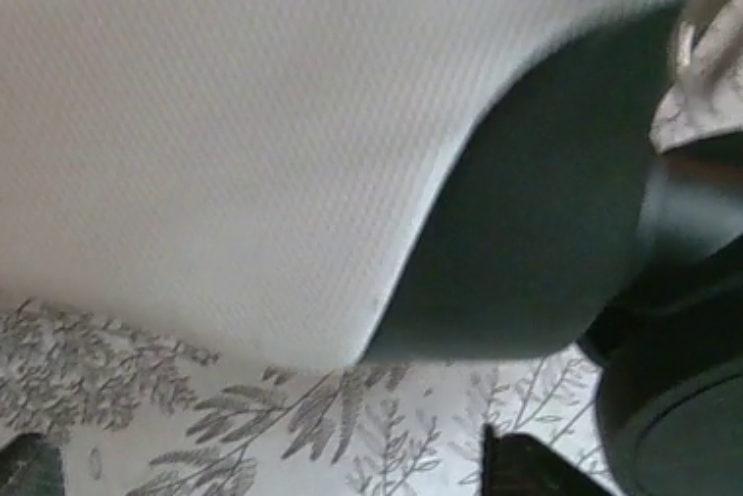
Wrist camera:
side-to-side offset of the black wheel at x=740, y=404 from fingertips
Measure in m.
0.068m right

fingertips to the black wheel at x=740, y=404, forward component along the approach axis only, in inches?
0.6in

